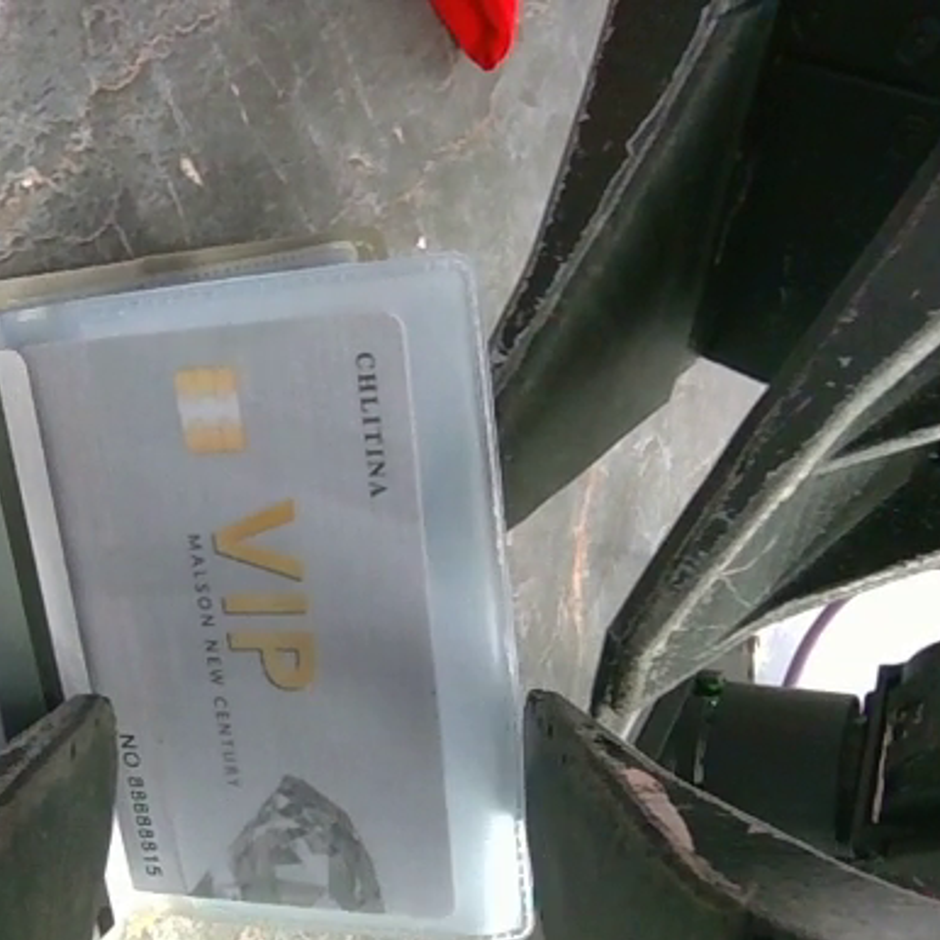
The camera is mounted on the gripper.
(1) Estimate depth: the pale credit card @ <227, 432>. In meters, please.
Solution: 0.131
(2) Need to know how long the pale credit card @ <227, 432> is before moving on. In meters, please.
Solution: 0.081
